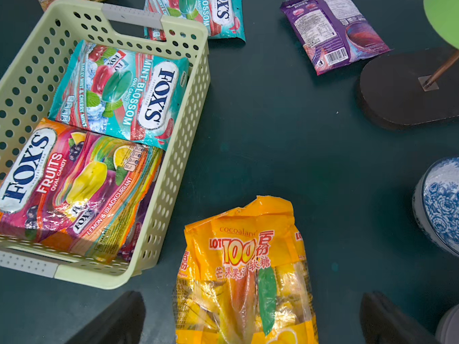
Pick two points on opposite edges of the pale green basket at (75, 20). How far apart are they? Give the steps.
Actual size ≈ 30.9 cm
Edges: (26, 271), (104, 3)
Apparent size = sqrt((104 - 26)^2 + (271 - 3)^2) = 279 px
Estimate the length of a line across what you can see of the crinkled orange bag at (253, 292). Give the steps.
Actual size ≈ 14.3 cm
Edges: (174, 301), (309, 287)
Apparent size = sqrt((309 - 174)^2 + (301 - 287)^2) = 136 px
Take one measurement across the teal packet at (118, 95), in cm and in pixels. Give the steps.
Actual size ≈ 12.3 cm
Edges: (108, 135), (130, 50)
Apparent size = sqrt((130 - 108)^2 + (135 - 50)^2) = 88 px
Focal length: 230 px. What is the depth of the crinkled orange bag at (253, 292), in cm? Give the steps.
Distance = focal length * actual size / apparent size = 230 * 14.3 / 136 = 24.2 cm
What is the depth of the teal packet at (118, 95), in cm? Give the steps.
Distance = focal length * actual size / apparent size = 230 * 12.3 / 88 = 32.1 cm
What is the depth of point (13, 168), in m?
0.261
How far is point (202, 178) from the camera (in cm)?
32.2
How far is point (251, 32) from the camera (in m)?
0.415
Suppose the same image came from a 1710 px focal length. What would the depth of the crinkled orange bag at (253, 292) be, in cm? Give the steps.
Distance = focal length * actual size / apparent size = 1710 * 14.3 / 136 = 179.8 cm
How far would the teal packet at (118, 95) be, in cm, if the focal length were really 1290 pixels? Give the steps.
Distance = focal length * actual size / apparent size = 1290 * 12.3 / 88 = 180.3 cm
